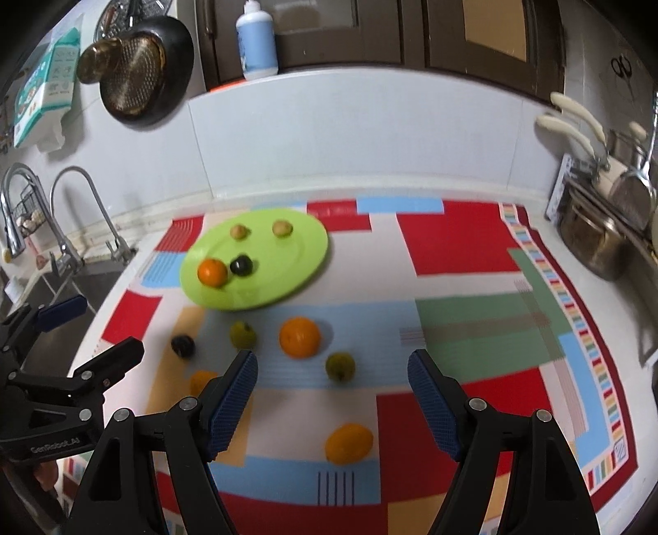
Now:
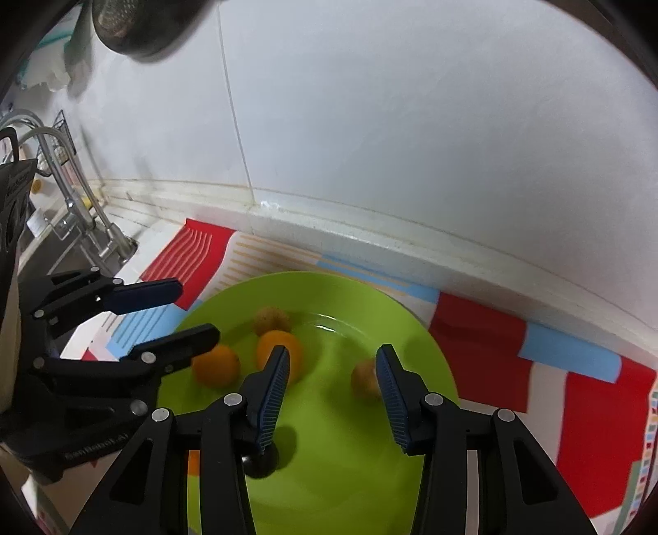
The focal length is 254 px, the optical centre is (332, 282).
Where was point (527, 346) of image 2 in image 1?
[361, 208]
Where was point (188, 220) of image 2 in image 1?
[173, 220]
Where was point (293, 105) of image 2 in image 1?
[227, 144]
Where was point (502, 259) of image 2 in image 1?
[329, 177]
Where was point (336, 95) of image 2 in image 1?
[244, 136]
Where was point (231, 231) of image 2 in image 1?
[203, 214]
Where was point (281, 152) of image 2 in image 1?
[224, 166]
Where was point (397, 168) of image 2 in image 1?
[272, 157]
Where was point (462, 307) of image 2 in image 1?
[320, 203]
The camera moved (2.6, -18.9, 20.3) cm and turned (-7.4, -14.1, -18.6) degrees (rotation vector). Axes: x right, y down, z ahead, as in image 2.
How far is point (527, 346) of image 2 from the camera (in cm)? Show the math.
Match in image 1: (361, 208)
Lens distortion: too large to triangulate
Depth ≈ 15.9 cm
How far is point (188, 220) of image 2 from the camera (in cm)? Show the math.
Match in image 1: (173, 220)
Lens distortion: too large to triangulate
Depth ≈ 26.4 cm
